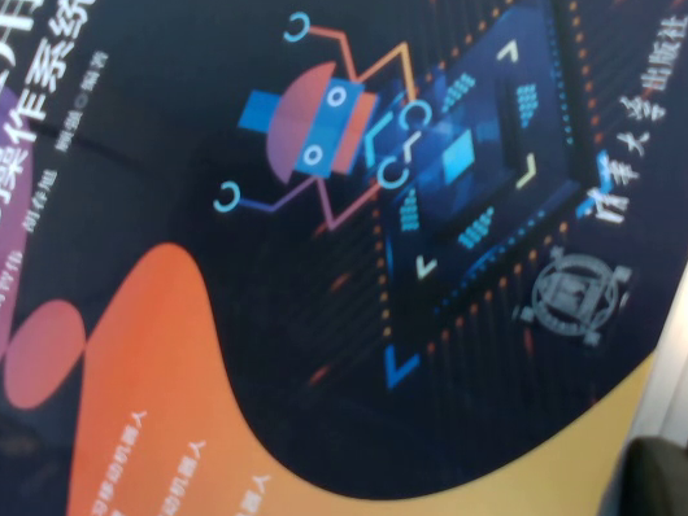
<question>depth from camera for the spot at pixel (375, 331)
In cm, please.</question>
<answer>14.0</answer>
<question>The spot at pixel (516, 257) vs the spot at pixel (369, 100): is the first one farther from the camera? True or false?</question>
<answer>False</answer>
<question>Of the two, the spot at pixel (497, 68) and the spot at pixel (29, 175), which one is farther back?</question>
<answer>spot at pixel (29, 175)</answer>
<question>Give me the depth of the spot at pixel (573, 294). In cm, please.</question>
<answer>12.5</answer>
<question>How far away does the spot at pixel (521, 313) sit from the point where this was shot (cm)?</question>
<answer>12.8</answer>
